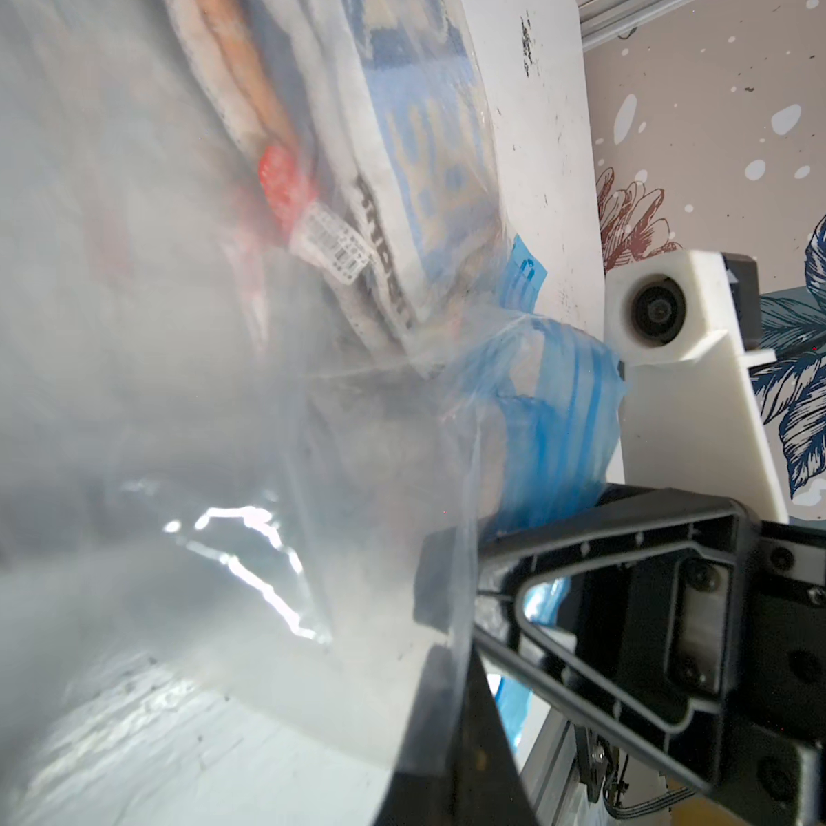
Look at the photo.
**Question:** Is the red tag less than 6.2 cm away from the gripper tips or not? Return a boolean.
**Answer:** false

